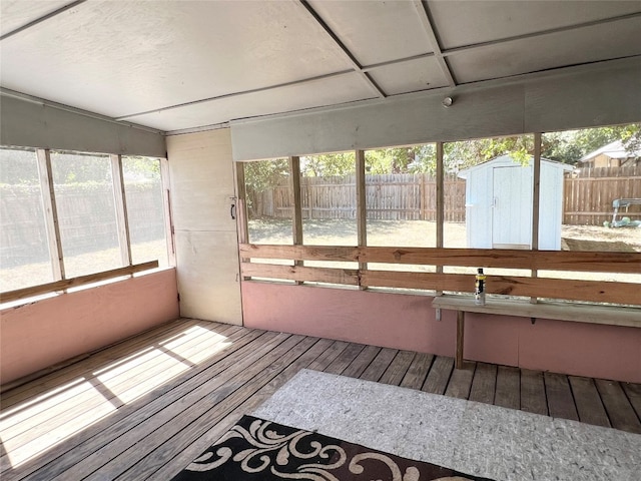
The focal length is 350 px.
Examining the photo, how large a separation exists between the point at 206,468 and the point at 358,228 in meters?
2.33

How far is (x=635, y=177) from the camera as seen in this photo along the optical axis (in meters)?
2.58

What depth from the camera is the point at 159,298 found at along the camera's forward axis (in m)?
4.37

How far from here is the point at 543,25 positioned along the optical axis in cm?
195

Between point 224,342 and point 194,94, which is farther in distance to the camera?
point 224,342

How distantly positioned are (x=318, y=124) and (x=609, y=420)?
10.6 ft

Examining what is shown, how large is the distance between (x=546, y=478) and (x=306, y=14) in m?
2.67

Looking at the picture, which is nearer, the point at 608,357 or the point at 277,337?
the point at 608,357

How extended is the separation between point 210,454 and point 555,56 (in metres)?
3.35

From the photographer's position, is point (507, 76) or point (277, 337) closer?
point (507, 76)

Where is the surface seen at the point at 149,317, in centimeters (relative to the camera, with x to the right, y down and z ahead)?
(-205, 92, 424)

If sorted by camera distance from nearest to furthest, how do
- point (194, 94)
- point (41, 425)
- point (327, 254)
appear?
point (41, 425) → point (194, 94) → point (327, 254)

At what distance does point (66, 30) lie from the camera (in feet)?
6.27

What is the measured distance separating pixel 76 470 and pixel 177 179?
3.21 meters

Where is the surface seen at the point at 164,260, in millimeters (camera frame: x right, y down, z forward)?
(-2017, 253, 4574)

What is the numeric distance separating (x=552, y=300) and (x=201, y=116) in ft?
12.3

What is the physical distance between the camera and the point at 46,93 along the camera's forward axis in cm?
295

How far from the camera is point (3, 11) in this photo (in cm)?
171

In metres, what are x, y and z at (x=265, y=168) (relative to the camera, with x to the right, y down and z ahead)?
(-0.62, -0.81, 4.00)

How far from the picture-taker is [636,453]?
6.37 ft

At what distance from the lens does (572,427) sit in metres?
2.19

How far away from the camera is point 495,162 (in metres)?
3.02

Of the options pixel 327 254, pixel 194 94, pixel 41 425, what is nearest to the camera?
pixel 41 425
